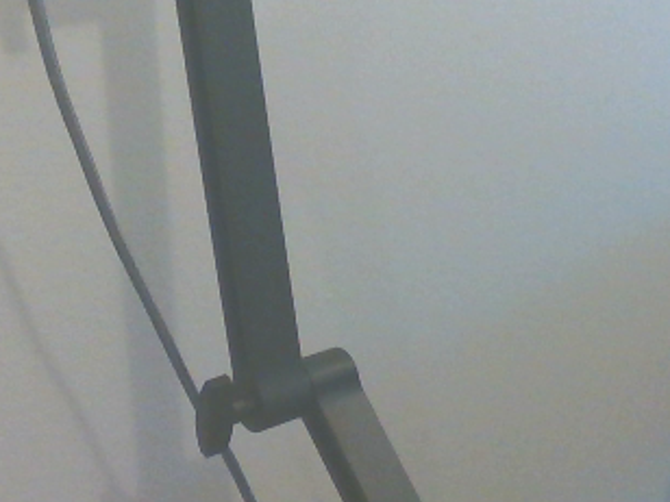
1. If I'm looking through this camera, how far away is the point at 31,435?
0.696 m
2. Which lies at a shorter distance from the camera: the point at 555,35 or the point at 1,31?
the point at 1,31
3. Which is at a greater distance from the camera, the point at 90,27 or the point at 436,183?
the point at 436,183
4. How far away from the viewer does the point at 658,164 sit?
0.930 m
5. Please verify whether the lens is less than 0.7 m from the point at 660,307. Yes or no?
no
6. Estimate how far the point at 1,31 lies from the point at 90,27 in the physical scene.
0.046 m
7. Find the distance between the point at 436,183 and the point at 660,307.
0.272 m
